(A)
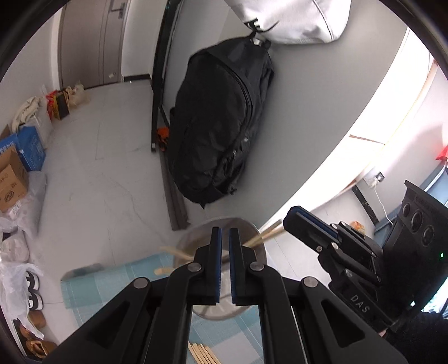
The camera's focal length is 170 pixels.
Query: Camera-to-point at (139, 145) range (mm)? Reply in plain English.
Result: The distance between the camera and the point at (139, 145) comes out to 1005 mm.
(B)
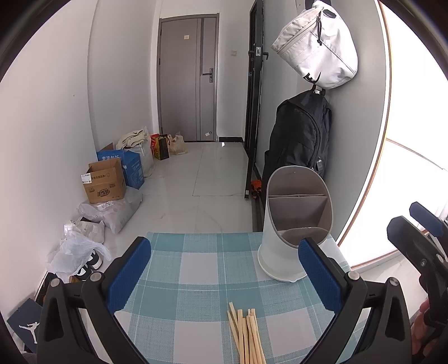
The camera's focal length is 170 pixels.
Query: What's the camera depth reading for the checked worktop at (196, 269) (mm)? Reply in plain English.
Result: The camera sees the checked worktop at (196, 269) at a depth of 298 mm.
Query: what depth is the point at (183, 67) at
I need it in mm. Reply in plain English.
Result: The point at (183, 67) is at a depth of 1897 mm.
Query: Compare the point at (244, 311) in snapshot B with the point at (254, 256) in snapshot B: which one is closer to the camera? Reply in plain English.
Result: In the depth comparison of the point at (244, 311) in snapshot B and the point at (254, 256) in snapshot B, the closer one is the point at (244, 311) in snapshot B.
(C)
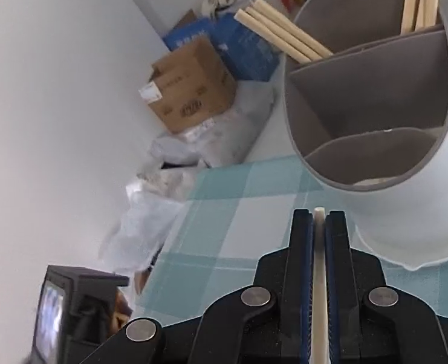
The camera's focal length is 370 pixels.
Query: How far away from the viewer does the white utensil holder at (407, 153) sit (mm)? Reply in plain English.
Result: In this image, the depth of the white utensil holder at (407, 153) is roughly 182 mm.
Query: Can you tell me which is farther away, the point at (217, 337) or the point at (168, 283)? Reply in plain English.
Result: Comparing the point at (168, 283) and the point at (217, 337), the more distant object is the point at (168, 283).
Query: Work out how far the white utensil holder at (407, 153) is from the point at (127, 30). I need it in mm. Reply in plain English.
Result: Measured point to point, the white utensil holder at (407, 153) and the point at (127, 30) are 1321 mm apart.
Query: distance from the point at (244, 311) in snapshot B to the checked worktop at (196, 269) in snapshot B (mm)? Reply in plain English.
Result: The point at (244, 311) in snapshot B and the checked worktop at (196, 269) in snapshot B sit about 121 mm from each other.
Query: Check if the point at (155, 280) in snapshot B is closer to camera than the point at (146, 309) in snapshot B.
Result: No.
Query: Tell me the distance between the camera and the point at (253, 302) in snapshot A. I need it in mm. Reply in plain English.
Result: Relative to the camera, the point at (253, 302) in snapshot A sits at a depth of 62 mm.
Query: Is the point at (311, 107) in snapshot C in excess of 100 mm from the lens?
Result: Yes.
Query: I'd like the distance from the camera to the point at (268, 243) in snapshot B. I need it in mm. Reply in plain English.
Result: The point at (268, 243) in snapshot B sits 257 mm from the camera.
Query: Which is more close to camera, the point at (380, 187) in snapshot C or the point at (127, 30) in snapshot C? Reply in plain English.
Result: Of the point at (380, 187) in snapshot C and the point at (127, 30) in snapshot C, the one in front from the camera's view is the point at (380, 187) in snapshot C.
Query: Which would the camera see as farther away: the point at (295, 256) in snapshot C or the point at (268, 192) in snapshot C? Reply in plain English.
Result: In terms of distance to the camera, between the point at (295, 256) in snapshot C and the point at (268, 192) in snapshot C the larger belongs to the point at (268, 192) in snapshot C.
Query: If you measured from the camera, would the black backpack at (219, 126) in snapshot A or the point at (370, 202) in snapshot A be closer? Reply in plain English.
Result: The nearer to the camera, of the black backpack at (219, 126) in snapshot A and the point at (370, 202) in snapshot A, is the black backpack at (219, 126) in snapshot A.
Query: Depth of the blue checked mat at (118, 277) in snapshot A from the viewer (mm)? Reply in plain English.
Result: Along the camera's viewing axis, the blue checked mat at (118, 277) in snapshot A is 243 mm out.
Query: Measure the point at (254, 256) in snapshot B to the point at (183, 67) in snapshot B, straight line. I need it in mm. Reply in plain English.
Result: Measured point to point, the point at (254, 256) in snapshot B and the point at (183, 67) in snapshot B are 2506 mm apart.
